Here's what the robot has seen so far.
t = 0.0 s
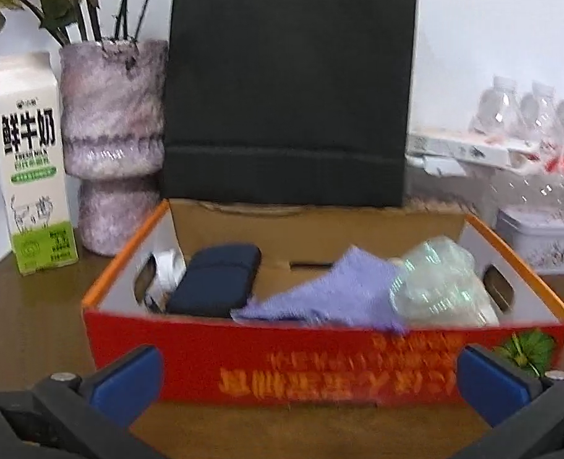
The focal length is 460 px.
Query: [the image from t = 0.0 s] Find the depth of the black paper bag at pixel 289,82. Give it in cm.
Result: The distance between the lens and the black paper bag at pixel 289,82 is 44.0 centimetres.
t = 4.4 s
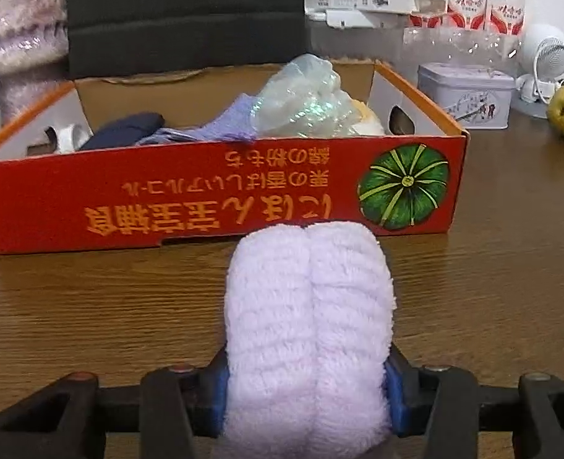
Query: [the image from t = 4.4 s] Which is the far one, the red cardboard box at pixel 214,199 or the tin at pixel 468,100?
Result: Comparing the red cardboard box at pixel 214,199 with the tin at pixel 468,100, the object at greater depth is the tin.
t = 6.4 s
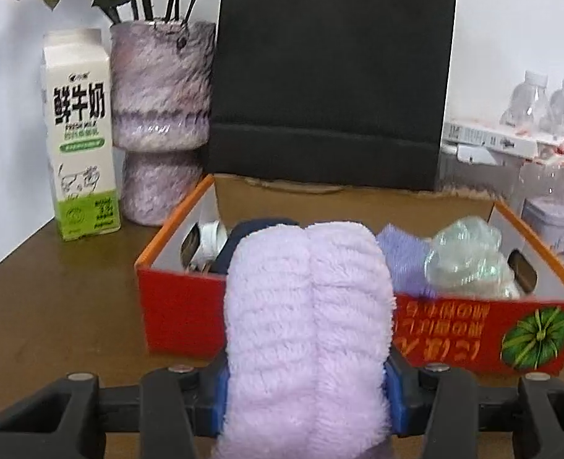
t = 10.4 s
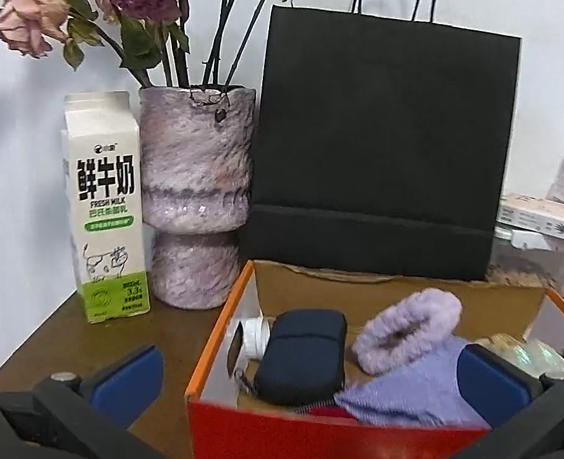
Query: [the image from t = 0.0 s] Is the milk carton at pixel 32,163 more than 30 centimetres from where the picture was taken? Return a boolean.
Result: true
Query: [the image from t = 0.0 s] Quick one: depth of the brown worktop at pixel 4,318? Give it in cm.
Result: The brown worktop at pixel 4,318 sits 36.6 centimetres from the camera.
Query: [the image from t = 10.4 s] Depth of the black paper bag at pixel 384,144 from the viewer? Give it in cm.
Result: The camera sees the black paper bag at pixel 384,144 at a depth of 42.8 centimetres.
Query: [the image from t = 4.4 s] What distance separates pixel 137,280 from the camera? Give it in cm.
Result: From the lens, pixel 137,280 is about 25.9 centimetres away.
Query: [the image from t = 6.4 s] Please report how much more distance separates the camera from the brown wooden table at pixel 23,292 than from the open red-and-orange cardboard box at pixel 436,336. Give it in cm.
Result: How much farther the brown wooden table at pixel 23,292 is than the open red-and-orange cardboard box at pixel 436,336 from the camera: 9.0 centimetres.
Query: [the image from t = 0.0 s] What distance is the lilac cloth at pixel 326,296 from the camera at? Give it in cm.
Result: The distance between the lens and the lilac cloth at pixel 326,296 is 34.9 centimetres.
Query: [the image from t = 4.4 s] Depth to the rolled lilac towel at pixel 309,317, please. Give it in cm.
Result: The rolled lilac towel at pixel 309,317 appears at a camera distance of 12.3 centimetres.
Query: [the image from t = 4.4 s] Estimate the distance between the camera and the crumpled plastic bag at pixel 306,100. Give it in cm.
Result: Along the camera's viewing axis, the crumpled plastic bag at pixel 306,100 is 25.0 centimetres out.
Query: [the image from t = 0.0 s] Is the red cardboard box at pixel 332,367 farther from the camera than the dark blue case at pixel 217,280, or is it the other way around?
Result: Between the dark blue case at pixel 217,280 and the red cardboard box at pixel 332,367, the one that lies farther from the camera is the dark blue case.
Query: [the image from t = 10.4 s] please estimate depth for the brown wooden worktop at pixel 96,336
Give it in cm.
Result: The brown wooden worktop at pixel 96,336 lies at roughly 42.7 centimetres from the camera.
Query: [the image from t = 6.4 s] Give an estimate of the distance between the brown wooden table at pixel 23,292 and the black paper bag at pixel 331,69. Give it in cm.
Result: Taking depth into account, the brown wooden table at pixel 23,292 and the black paper bag at pixel 331,69 are 37.7 centimetres apart.
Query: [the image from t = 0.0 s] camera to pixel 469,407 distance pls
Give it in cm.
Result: From the look of it, pixel 469,407 is 28.2 centimetres from the camera.
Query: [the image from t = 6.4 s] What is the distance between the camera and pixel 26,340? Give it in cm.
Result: The distance between the lens and pixel 26,340 is 31.7 centimetres.
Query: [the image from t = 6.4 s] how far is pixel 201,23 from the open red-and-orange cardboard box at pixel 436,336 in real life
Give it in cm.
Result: Taking depth into account, the open red-and-orange cardboard box at pixel 436,336 and pixel 201,23 are 39.0 centimetres apart.
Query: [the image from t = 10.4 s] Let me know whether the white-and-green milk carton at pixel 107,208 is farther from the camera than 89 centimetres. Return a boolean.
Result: false
